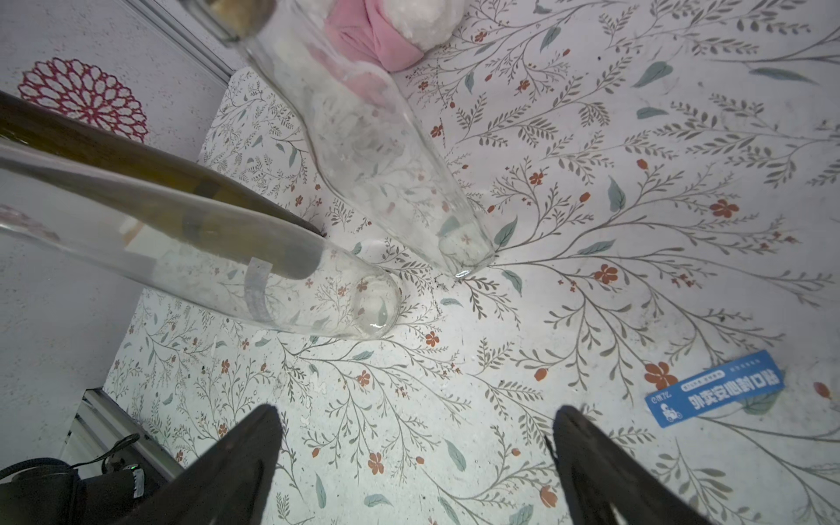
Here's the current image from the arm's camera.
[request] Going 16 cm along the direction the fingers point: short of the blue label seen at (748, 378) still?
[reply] no
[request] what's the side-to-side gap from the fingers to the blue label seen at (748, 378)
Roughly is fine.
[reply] My estimate is 22 cm right.
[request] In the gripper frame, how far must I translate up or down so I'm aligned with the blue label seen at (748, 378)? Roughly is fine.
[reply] You'd move 6 cm down.
